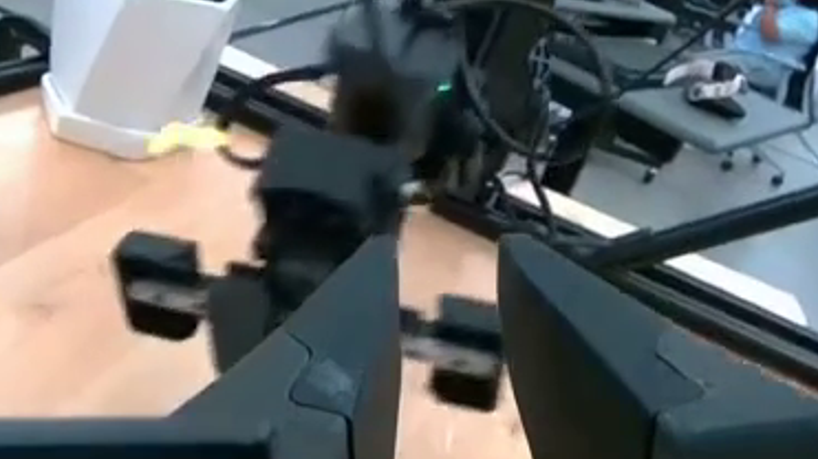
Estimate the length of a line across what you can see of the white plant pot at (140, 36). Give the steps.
Real span ≈ 12.6 cm
Edge pixels: (51, 26), (212, 80)
Span in the image = √((212 - 51)² + (80 - 26)²) = 170 px
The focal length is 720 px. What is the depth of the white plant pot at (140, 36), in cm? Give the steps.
Distance = focal length × real span / span in the image = 720 × 12.6 / 170 = 53.4 cm
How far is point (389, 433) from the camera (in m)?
0.084
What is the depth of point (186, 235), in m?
0.494
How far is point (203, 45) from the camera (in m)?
0.541
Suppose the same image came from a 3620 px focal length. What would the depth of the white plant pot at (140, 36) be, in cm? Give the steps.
Distance = focal length × real span / span in the image = 3620 × 12.6 / 170 = 268.3 cm
